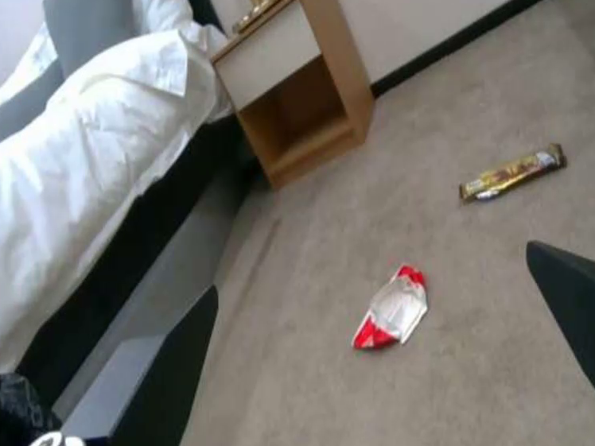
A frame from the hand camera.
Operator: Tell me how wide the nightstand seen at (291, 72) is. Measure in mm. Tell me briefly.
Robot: The nightstand seen at (291, 72) has a width of 482mm.
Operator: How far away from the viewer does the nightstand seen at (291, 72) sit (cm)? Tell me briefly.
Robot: In this image, the depth of the nightstand seen at (291, 72) is roughly 130.6cm.
